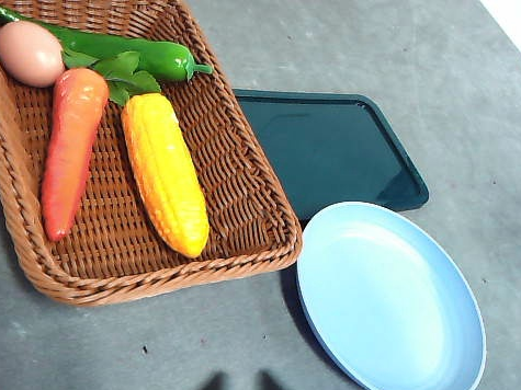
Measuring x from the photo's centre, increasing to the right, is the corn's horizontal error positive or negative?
negative
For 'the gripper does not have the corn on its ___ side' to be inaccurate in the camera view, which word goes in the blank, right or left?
left
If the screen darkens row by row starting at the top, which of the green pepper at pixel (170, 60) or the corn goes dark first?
the green pepper
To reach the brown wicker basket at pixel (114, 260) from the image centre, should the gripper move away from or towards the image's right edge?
away from
